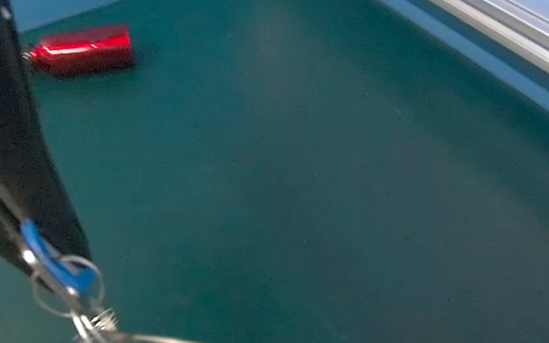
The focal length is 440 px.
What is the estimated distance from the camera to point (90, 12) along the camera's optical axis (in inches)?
25.15

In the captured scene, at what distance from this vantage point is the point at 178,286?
1.157 ft

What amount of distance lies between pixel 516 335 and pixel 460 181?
0.144 m

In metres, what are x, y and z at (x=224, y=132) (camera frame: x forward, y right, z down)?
(0.477, -0.058, -0.039)

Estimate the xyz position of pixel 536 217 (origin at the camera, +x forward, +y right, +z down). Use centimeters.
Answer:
(43.1, 22.7, 4.0)

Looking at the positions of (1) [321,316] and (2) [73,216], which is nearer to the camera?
(2) [73,216]

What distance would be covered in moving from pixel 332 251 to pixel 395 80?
9.79 inches

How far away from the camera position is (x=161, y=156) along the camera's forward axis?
0.447m

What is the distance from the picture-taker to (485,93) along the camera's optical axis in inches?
21.42

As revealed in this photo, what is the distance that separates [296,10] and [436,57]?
0.658 ft

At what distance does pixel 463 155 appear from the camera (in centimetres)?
47.6

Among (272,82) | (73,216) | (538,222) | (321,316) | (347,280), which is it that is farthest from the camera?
(272,82)

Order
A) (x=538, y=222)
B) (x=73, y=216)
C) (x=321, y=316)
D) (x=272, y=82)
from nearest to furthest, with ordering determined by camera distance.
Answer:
1. (x=73, y=216)
2. (x=321, y=316)
3. (x=538, y=222)
4. (x=272, y=82)

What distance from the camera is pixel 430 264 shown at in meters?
0.389

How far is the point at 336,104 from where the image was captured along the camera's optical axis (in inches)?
20.42

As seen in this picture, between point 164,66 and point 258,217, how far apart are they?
0.254 metres

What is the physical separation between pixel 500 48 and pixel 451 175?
167 millimetres

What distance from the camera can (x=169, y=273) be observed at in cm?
36.0

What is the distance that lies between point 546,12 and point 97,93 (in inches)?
20.05

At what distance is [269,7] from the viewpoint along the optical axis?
65.9cm

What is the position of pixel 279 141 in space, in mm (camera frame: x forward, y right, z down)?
(472, 1, -29)

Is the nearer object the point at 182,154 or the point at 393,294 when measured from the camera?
the point at 393,294

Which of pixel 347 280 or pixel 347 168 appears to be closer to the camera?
pixel 347 280
